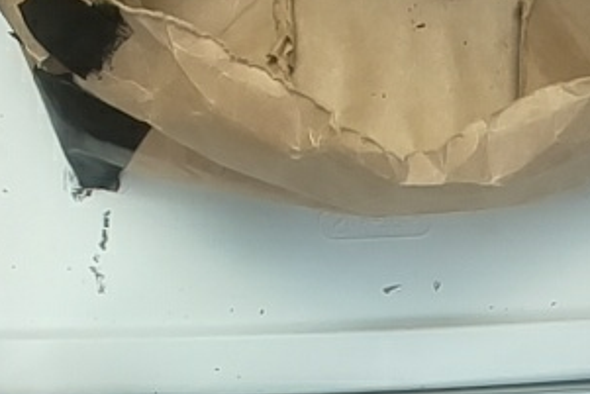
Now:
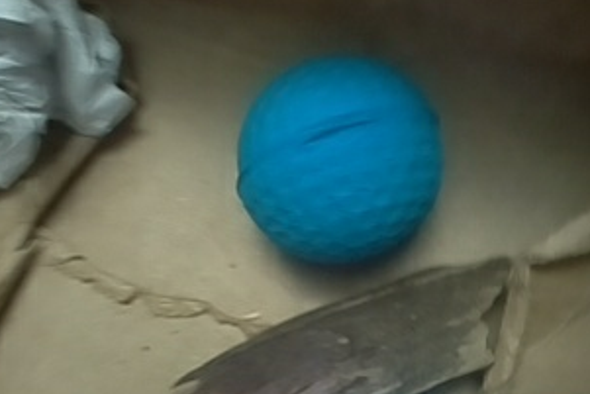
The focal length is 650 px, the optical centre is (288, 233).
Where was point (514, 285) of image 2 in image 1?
out of view
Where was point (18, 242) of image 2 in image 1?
out of view
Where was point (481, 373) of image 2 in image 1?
out of view
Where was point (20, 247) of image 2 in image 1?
out of view
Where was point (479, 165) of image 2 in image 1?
out of view
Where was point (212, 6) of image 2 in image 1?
out of view
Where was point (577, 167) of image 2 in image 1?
out of view
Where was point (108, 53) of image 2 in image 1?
out of view
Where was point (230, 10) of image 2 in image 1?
out of view
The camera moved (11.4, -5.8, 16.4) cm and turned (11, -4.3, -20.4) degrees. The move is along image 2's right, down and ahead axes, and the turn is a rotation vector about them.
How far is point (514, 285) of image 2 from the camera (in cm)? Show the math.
Match in image 1: out of view, so can't triangulate
Depth by eye: about 13.6 cm
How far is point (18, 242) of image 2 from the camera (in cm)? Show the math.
Match in image 1: out of view, so can't triangulate
Depth by eye: about 14.4 cm
